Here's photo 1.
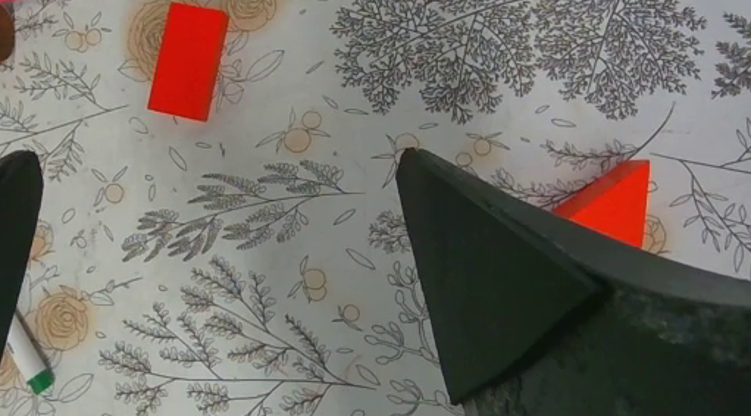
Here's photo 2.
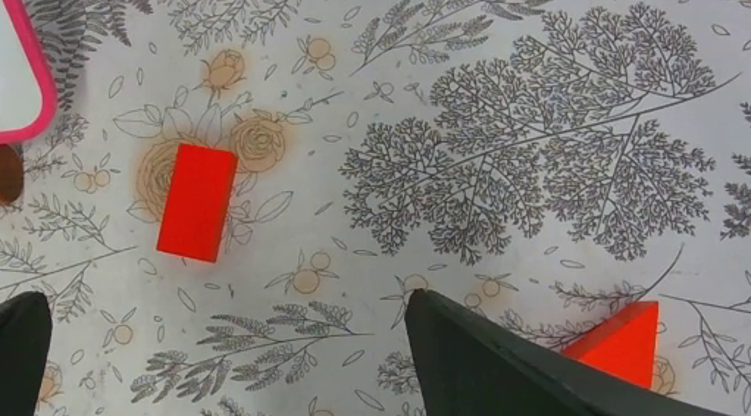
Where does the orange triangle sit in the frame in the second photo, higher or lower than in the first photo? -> Lower
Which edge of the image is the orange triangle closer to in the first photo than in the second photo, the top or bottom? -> Top
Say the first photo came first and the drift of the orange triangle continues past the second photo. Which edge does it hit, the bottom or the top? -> The bottom
